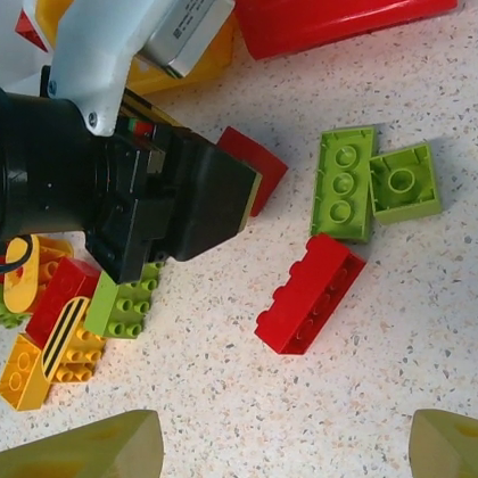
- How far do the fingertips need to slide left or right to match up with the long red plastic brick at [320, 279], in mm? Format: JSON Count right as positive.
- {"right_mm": 19}
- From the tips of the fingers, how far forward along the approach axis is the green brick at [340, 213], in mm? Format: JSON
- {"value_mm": 169}
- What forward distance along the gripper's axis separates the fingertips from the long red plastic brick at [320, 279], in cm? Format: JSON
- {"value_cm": 12.9}
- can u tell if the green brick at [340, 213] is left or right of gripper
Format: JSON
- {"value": "right"}
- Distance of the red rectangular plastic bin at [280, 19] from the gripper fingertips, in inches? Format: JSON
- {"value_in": 9.4}
